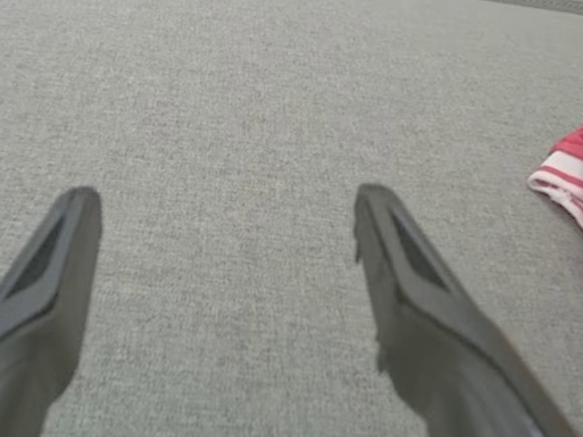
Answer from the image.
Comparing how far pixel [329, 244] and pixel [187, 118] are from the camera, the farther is pixel [187, 118].
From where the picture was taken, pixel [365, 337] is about 0.20 metres away.
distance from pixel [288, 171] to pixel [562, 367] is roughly 0.11 metres
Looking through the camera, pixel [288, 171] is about 0.24 metres away.
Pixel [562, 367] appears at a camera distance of 0.21 metres.
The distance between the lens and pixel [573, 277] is 0.23 metres.
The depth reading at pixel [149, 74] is 0.27 metres.
